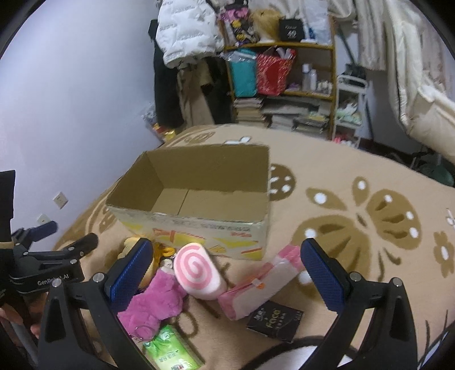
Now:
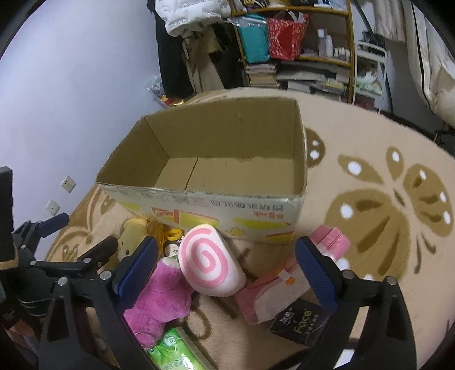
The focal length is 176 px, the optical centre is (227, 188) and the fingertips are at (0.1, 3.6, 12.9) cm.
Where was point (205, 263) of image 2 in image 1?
[194, 271]
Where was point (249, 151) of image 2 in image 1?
[231, 186]
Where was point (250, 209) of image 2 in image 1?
[228, 230]
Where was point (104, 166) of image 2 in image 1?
[112, 191]
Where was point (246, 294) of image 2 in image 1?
[227, 297]
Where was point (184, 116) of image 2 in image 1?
[178, 154]
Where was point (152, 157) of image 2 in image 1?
[150, 186]
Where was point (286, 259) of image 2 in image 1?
[258, 270]
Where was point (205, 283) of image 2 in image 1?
[194, 286]
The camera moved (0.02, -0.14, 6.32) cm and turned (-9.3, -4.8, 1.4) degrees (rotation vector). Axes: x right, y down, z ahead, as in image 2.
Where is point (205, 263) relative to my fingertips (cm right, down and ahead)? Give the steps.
Match in image 1: (194, 271)
Lens distortion: too large to triangulate
Depth by eye ≈ 16.1 cm
Right of the camera ≈ -2.2 cm
Down from the camera ≈ 7.4 cm
From the fingertips = (right, down, depth) − fingertips = (-2.2, 7.4, 16.1) − (0.1, 3.6, 12.9) = (-2.3, 3.8, 3.2) cm
Would the fingertips close on that exact spot? no
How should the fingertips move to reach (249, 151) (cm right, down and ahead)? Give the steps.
Match in image 1: (231, 186)
Lens distortion: small
With the camera's turn undone = (231, 186) rotated by (9.3, 4.8, -1.4) degrees = (246, 157)
Parallax in y = 157 − 151 = 6 px, too small to triangulate
Depth by eye ≈ 28.0 cm
Right of the camera ≈ 3.6 cm
Down from the camera ≈ -6.1 cm
From the fingertips = (right, down, depth) − fingertips = (3.6, -6.1, 28.0) − (0.1, 3.6, 12.9) = (3.5, -9.7, 15.1) cm
Would the fingertips close on that exact spot? no
